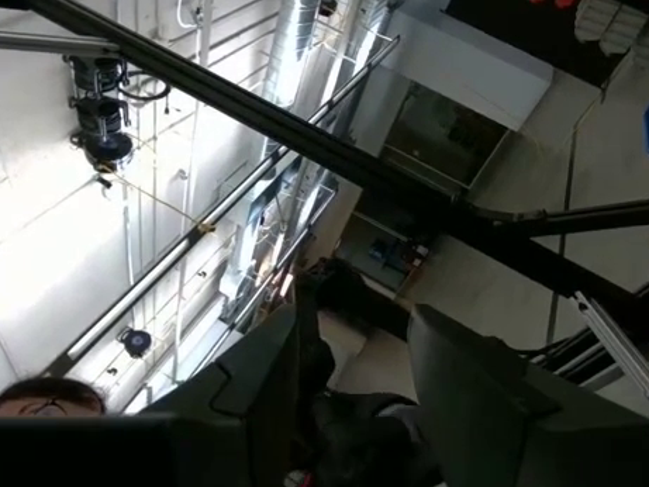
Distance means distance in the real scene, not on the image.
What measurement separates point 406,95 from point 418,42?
63.0 cm

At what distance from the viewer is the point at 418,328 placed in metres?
0.10

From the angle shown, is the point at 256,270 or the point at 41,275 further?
the point at 256,270

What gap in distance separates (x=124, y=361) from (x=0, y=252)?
80.31 inches

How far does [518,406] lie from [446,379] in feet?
0.07

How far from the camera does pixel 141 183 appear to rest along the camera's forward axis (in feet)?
10.96

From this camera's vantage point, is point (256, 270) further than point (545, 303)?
Yes

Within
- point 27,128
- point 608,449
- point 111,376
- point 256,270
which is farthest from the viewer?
point 256,270

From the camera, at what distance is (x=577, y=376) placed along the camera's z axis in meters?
0.65

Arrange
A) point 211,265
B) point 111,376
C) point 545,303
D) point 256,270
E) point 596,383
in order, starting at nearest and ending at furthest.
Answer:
point 596,383 < point 545,303 < point 111,376 < point 211,265 < point 256,270

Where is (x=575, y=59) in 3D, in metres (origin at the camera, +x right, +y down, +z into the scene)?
(2.410, -1.771, 4.444)

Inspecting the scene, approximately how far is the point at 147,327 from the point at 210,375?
470.6cm

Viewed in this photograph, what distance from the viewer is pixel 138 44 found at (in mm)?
642

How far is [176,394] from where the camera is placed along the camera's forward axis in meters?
0.06

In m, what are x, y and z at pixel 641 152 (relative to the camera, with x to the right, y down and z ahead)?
(2.004, -0.575, 2.934)

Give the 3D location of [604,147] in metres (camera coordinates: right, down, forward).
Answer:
(2.178, -0.751, 3.601)

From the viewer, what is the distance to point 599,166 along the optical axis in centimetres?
346.2

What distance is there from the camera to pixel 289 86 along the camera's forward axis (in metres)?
4.34

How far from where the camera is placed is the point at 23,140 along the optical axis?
2.38 m

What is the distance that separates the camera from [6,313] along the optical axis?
2.81 meters

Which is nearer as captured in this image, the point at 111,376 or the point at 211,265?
the point at 111,376

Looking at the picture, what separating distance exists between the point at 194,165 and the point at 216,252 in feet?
4.51

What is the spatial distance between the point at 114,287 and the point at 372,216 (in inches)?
112.80
